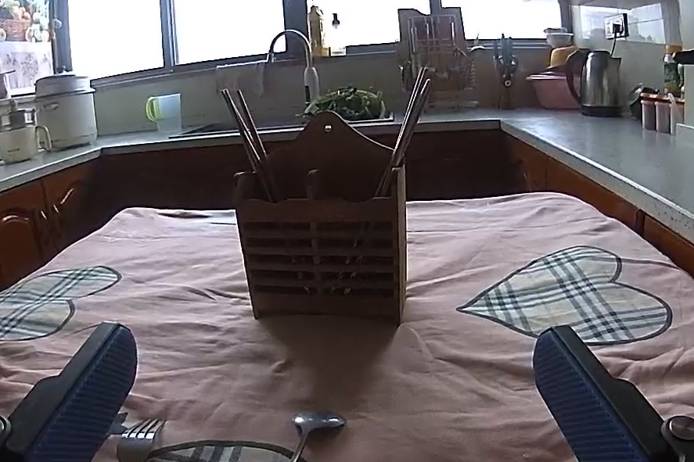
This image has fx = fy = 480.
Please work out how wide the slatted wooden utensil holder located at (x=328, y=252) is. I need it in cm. 14.8 cm
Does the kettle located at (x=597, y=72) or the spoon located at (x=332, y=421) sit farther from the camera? the kettle
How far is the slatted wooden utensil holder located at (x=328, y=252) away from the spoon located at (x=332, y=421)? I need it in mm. 162 mm
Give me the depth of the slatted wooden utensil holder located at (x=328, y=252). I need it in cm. 41.6 cm
